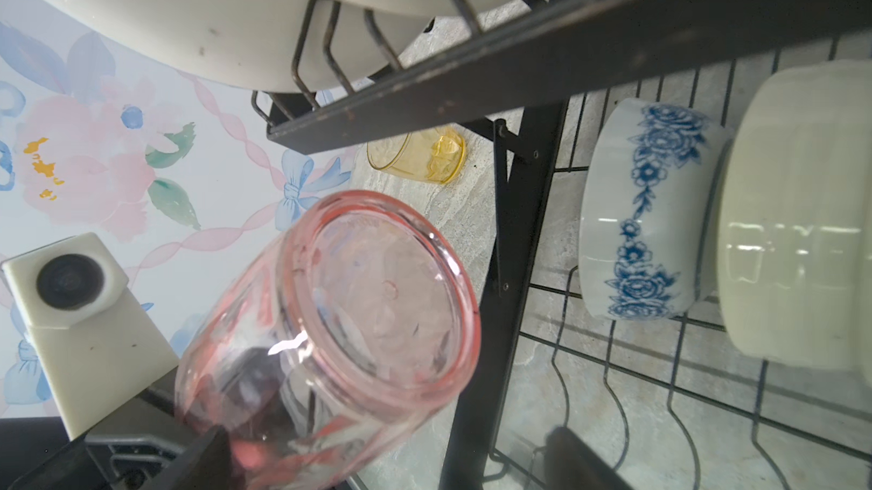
Q1. Hit the blue-patterned bowl at pixel (643, 212) from its left side, as seen in the image: would it move toward the picture's middle? Format: JSON
A1. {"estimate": "no"}

Q2. If this picture were projected onto a translucent screen, which side would the white bowl at pixel (804, 252) be on for someone watching from behind it: right or left? Format: JSON
A2. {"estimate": "left"}

Q3. Nudging the blue-patterned bowl at pixel (643, 212) so it sits nearer the image's vertical centre line means moving it which way, left or right? Format: JSON
A3. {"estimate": "left"}

